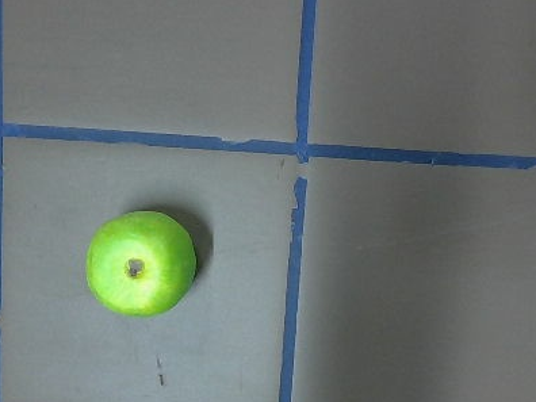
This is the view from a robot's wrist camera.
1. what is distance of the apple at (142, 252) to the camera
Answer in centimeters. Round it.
43
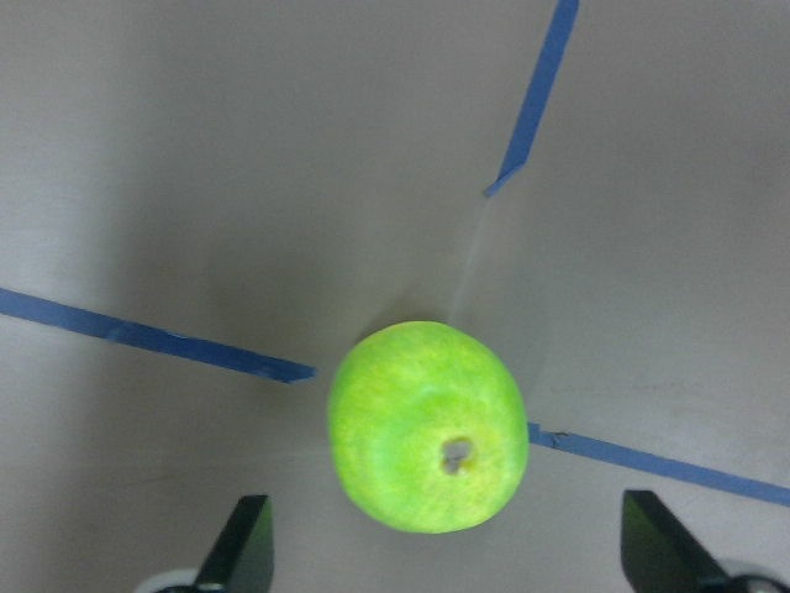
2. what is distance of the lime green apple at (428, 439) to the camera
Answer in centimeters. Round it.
20
